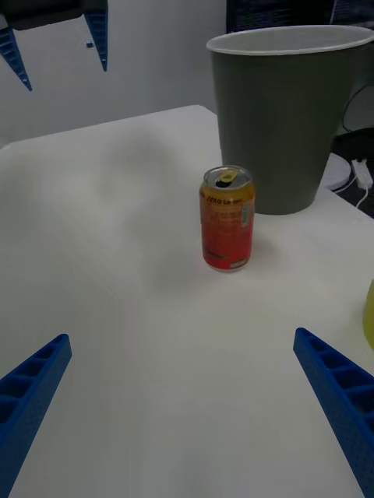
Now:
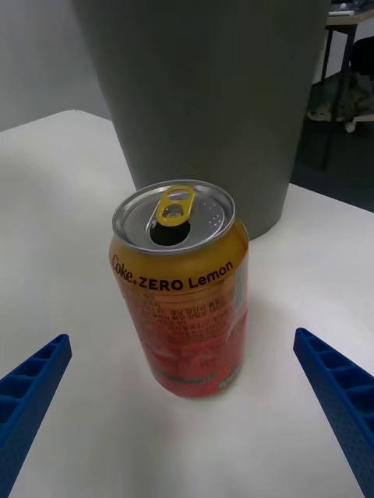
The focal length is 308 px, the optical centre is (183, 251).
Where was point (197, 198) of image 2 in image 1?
[238, 174]
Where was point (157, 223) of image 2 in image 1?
[220, 180]
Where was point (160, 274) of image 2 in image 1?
[215, 196]
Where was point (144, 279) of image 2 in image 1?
[209, 197]
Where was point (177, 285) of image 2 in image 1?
[219, 201]
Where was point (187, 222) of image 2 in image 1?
[231, 181]
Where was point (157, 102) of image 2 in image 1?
[241, 127]
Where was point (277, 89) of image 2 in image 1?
[306, 131]
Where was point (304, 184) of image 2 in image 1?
out of view
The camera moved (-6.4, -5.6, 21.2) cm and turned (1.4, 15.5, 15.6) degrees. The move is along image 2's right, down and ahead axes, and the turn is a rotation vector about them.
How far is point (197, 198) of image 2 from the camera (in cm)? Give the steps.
Same point in image 1: (238, 174)
Lens distortion: small
Without the rotation = (238, 174) rotated by (-1.4, -15.5, -15.6) degrees = (133, 182)
Disparity in x = 133 - 197 = -64 px
Pixels from centre = 133 - 183 = -50 px
Depth = (focal length * move right - pixels from centre * move ahead) / disparity = (308 * (-6.4) - (-50) * 21.2) / (-64) = (-1971.2 - (-1060)) / (-64) = -911.2 / (-64) = 14.2 cm
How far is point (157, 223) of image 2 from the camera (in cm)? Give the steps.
Same point in image 1: (220, 180)
Lens distortion: small
Without the rotation = (220, 180) rotated by (-1.4, -15.5, -15.6) degrees = (117, 191)
Disparity in x = 117 - 157 = -40 px
Pixels from centre = 117 - 183 = -66 px
Depth = (focal length * move right - pixels from centre * move ahead) / disparity = (308 * (-6.4) - (-66) * 21.2) / (-40) = (-1971.2 - (-1399.2)) / (-40) = -572 / (-40) = 14.3 cm
